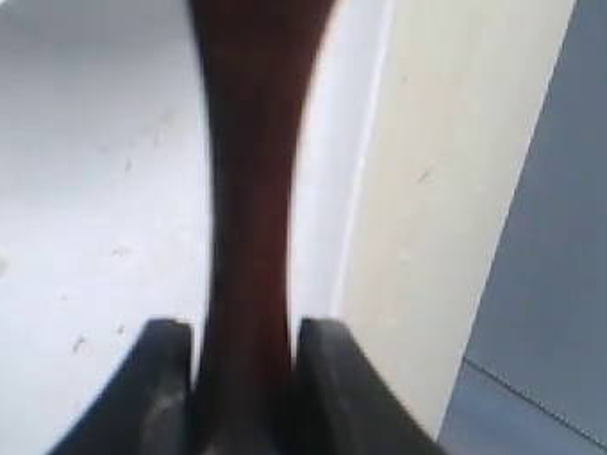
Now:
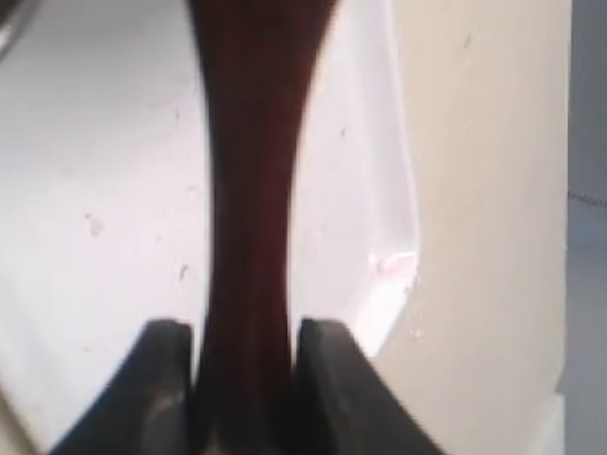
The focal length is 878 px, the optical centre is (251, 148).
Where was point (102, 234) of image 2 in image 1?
[6, 279]
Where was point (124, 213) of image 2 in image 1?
[38, 260]
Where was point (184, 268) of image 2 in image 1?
[81, 341]
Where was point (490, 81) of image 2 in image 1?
[435, 221]
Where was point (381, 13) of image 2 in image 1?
[359, 121]
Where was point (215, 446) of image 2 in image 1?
moved
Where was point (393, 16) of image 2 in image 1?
[368, 128]
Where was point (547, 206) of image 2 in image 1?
[450, 361]
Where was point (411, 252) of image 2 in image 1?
hidden
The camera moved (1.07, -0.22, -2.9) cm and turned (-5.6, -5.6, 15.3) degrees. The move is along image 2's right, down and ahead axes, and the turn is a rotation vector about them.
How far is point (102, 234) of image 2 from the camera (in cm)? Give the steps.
Match in image 1: (6, 279)
Lens distortion: small
Corrected for the turn = (6, 279) rotated by (5.6, 5.6, -15.3) degrees = (128, 238)
Parallax in x = 128 − 102 = 26 px
Pixels from centre = 128 − 251 = -123 px
Depth = (focal length × move right − pixels from centre × move ahead) ÷ parallax = (878 × 1.07 − (-123) × (-2.9)) ÷ 26 = (939.46 − 356.7) ÷ 26 = 582.76 ÷ 26 = 22.4 cm
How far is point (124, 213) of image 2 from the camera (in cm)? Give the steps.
Match in image 1: (38, 260)
Lens distortion: small
Corrected for the turn = (38, 260) rotated by (5.6, 5.6, -15.3) degrees = (152, 213)
Parallax in x = 152 − 124 = 28 px
Pixels from centre = 152 − 251 = -99 px
Depth = (focal length × move right − pixels from centre × move ahead) ÷ parallax = (878 × 1.07 − (-99) × (-2.9)) ÷ 28 = (939.46 − 287.1) ÷ 28 = 652.36 ÷ 28 = 23.3 cm
